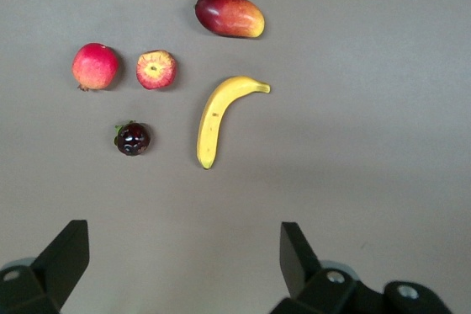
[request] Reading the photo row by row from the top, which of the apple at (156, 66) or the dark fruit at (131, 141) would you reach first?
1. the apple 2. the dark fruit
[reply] 1. the apple
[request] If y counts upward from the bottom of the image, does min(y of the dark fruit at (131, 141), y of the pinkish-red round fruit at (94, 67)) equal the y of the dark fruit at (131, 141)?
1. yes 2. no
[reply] 1. yes
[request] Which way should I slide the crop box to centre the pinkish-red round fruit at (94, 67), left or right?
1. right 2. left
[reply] 2. left
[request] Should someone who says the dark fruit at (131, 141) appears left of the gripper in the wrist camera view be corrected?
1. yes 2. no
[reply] 2. no
